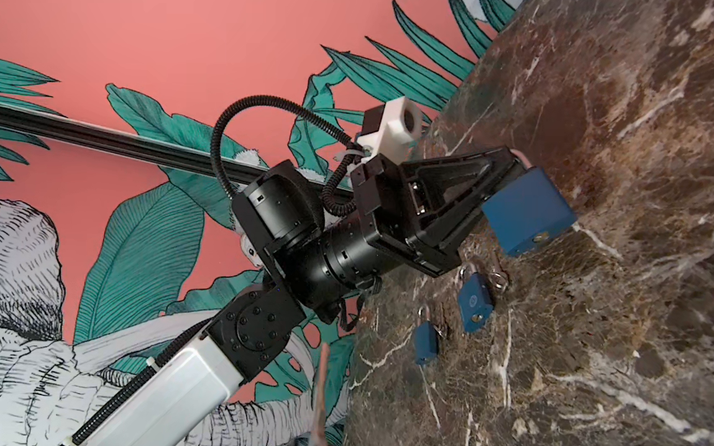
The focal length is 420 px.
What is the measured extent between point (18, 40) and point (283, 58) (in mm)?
452

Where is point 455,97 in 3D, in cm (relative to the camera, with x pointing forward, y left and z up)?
(56.2, -12.2, 14.9)

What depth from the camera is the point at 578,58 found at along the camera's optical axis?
0.34 metres

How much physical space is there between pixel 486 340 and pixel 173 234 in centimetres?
66.0

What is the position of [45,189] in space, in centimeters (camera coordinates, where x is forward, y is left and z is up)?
(77.1, 63.4, 6.3)

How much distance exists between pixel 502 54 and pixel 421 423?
0.37m

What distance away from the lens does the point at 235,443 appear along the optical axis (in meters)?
0.73

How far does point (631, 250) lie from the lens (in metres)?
0.26

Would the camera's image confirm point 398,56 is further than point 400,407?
Yes

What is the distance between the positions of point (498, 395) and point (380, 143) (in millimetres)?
213

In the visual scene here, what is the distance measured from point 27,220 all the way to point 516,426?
88.3 cm

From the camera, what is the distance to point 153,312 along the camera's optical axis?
75.6 cm

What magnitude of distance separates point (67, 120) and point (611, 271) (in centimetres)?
95.4

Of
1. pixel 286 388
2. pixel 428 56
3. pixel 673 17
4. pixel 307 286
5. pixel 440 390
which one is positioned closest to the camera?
pixel 673 17

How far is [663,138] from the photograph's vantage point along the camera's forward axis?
25.8cm

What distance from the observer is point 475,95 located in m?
0.51

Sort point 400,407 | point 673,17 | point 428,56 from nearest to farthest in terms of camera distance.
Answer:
point 673,17 → point 400,407 → point 428,56

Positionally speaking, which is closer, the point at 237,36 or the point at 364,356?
the point at 237,36

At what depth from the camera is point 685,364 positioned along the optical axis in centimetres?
21.8

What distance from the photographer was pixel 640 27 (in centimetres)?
29.3

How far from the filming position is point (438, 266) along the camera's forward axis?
34.7 cm

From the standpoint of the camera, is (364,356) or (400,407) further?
(364,356)

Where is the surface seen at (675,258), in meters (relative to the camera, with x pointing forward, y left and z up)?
(0.235, -0.158, -0.017)
